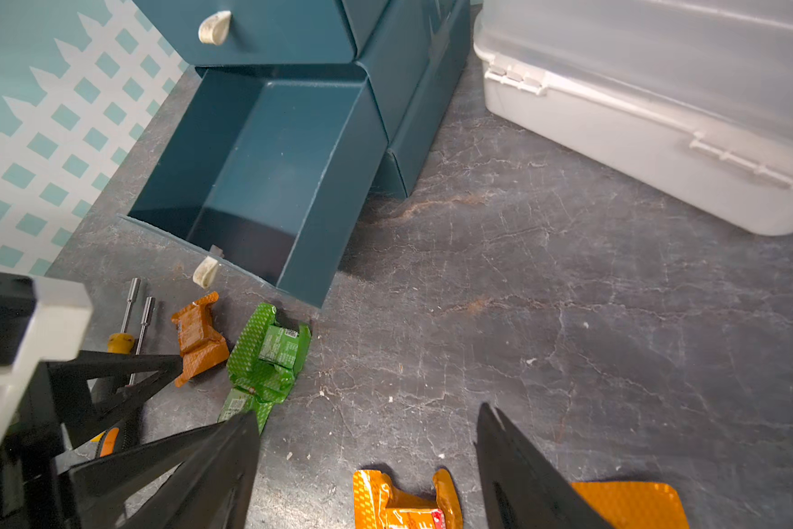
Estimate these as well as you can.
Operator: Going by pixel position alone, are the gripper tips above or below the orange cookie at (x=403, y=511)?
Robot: above
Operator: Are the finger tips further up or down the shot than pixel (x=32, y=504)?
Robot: up
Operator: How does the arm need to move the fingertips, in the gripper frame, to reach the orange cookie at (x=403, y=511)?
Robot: 28 millimetres right / 146 millimetres down / 54 millimetres forward
